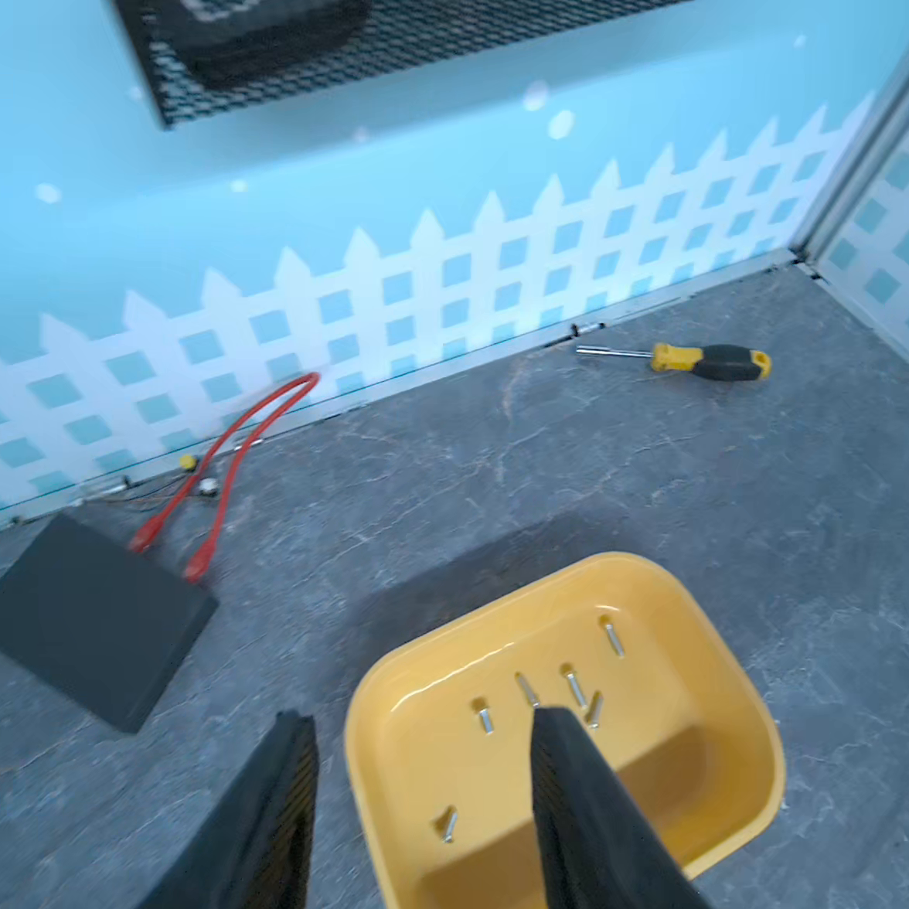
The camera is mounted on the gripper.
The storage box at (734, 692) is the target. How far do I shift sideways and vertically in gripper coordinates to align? Right by 8 in, down by 8 in
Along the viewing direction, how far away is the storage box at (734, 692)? Approximately 13 in
